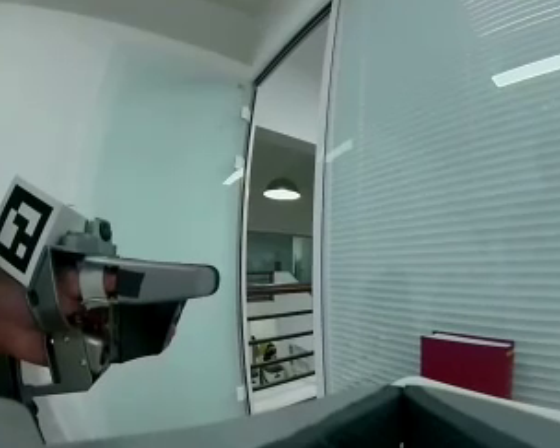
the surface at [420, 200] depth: 62.1 cm
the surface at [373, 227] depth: 76.5 cm
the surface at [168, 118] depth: 177.8 cm
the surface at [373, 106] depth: 82.7 cm
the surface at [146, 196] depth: 168.7 cm
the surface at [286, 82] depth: 234.3 cm
